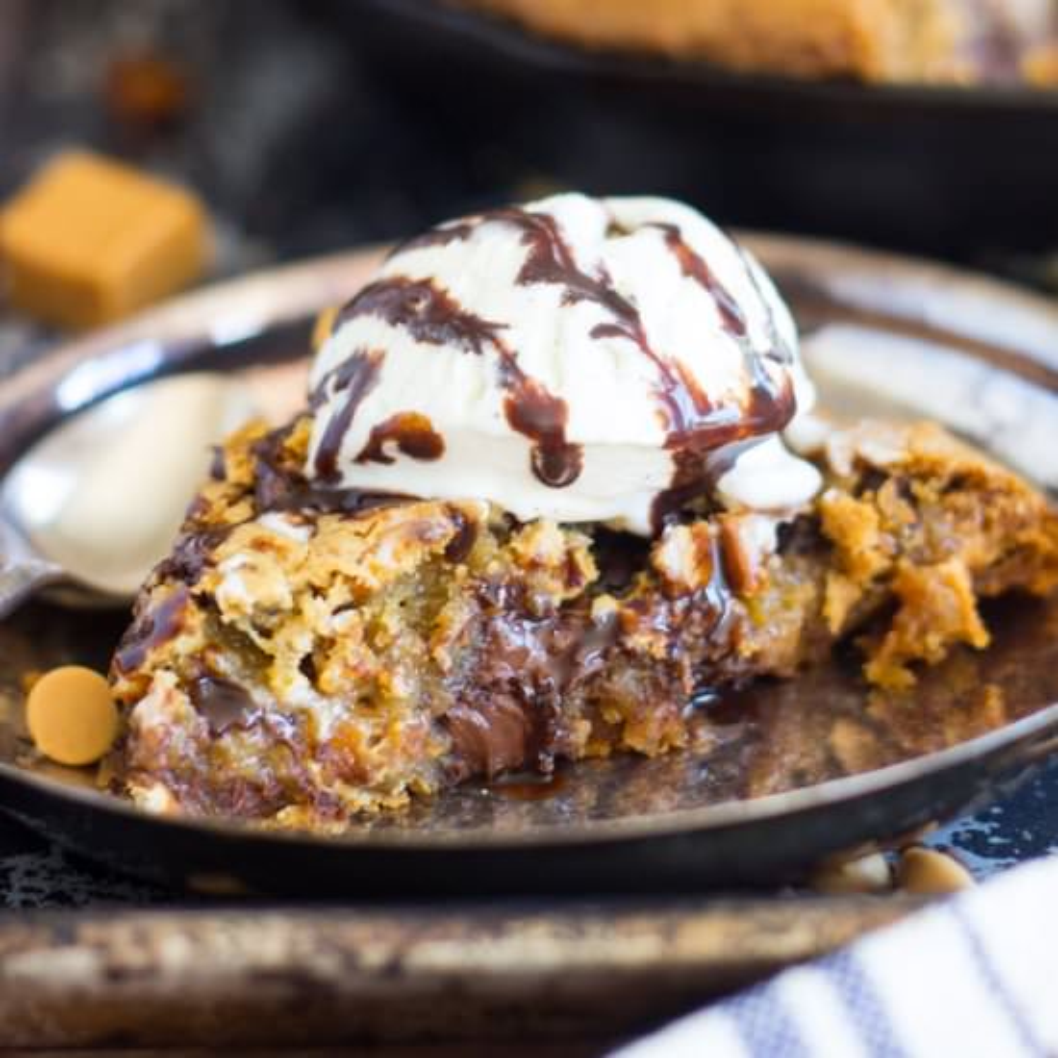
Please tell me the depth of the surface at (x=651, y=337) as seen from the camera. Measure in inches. I'd estimate 13.0 inches.
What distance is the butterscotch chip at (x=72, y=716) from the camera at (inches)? The camera is 12.7 inches from the butterscotch chip at (x=72, y=716).
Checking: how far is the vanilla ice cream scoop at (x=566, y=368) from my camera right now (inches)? It's about 12.9 inches away.
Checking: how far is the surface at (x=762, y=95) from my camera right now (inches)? 17.5 inches from the camera.
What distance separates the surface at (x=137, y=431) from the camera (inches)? Around 15.2 inches.
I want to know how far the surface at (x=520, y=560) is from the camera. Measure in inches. Close to 12.8 inches.
